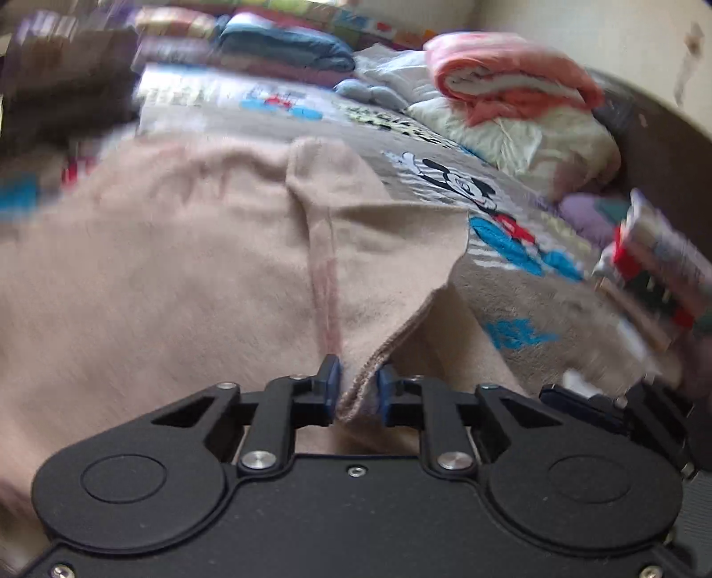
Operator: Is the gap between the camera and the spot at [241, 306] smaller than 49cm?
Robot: Yep.
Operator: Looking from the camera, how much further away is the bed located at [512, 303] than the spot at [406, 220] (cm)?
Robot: 6.6cm.
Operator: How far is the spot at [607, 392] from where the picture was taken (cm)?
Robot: 25.1cm.
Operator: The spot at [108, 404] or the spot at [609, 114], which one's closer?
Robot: The spot at [108, 404].
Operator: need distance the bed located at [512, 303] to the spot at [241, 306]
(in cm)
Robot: 25.5cm.
